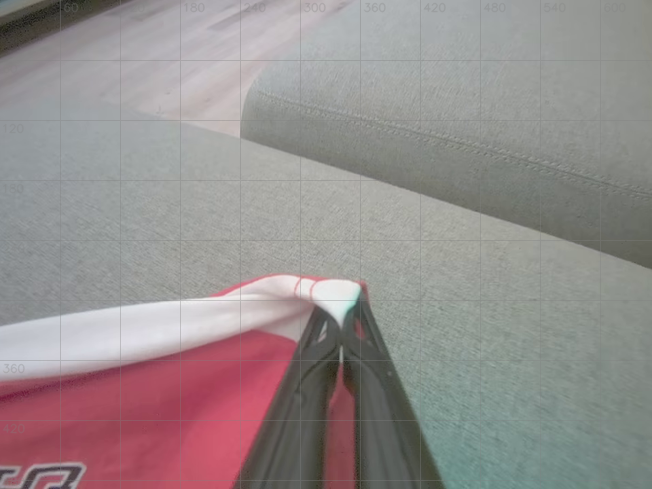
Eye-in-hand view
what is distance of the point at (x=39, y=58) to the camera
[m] 1.590 m
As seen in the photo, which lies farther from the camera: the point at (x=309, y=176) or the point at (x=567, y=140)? the point at (x=567, y=140)
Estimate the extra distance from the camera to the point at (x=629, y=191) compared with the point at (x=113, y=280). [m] 0.089 m
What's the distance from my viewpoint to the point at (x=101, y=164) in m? 0.295 m
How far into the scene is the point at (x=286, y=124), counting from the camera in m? 0.431 m
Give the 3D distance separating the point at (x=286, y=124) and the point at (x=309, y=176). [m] 0.196 m
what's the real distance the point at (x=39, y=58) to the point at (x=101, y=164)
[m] 1.894 m
